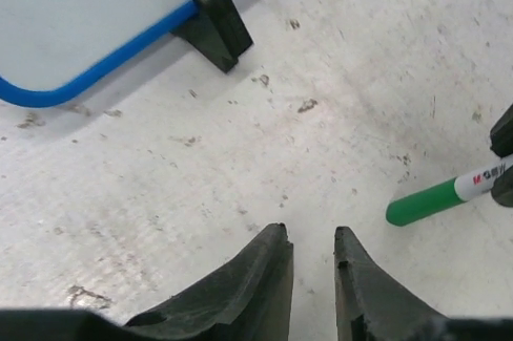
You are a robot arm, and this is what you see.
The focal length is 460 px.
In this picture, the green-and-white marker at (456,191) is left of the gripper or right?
right
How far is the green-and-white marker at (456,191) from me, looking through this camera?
17.0 centimeters
